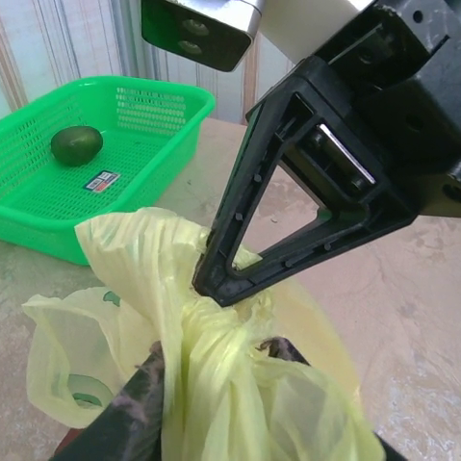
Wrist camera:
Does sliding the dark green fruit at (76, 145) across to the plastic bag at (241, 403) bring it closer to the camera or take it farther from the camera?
Closer.
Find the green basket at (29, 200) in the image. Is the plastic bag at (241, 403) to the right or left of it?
Right.
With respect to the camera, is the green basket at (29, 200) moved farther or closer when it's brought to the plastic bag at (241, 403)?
Closer.
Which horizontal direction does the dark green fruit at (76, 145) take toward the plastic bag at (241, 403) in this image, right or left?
Right.
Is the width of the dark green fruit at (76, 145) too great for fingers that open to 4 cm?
Yes.
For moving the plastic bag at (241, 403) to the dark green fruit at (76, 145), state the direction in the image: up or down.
Up.
